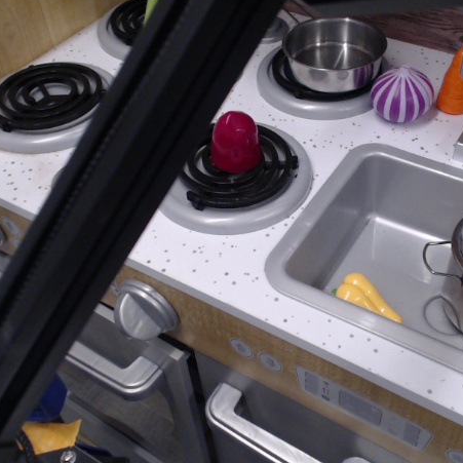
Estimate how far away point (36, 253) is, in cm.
17.2
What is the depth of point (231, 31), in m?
0.156
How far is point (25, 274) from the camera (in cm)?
17.3
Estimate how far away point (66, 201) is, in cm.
16.8
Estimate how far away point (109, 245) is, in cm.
17.2
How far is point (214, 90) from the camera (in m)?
0.163
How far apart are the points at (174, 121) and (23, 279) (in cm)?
6.2
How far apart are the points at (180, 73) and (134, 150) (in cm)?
2.3
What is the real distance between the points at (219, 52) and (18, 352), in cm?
10.0
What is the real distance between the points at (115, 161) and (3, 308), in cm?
5.8
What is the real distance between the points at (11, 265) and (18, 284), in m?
0.008
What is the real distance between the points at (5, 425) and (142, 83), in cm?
11.3
